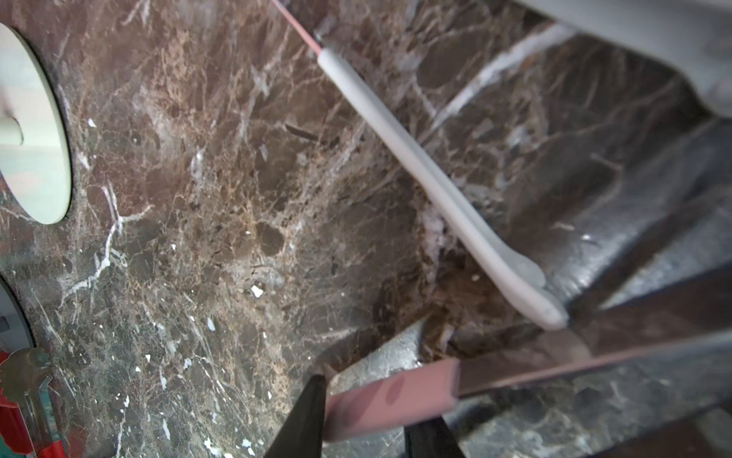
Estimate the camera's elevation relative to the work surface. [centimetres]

9.2

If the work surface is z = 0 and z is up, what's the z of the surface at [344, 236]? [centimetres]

0.0

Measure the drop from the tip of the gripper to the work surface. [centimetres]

1.9

